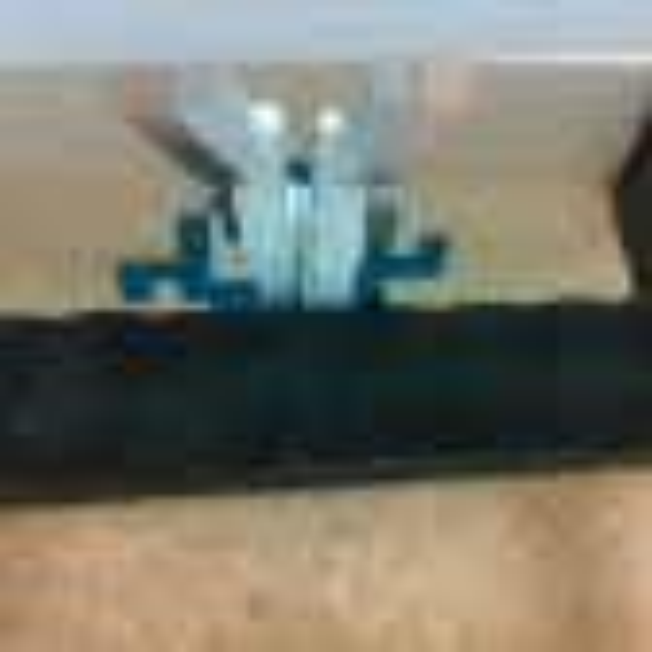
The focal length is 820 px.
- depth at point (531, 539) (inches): 11.7
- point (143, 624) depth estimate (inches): 10.5
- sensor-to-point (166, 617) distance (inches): 10.6
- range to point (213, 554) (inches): 11.2
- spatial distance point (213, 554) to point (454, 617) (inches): 3.3
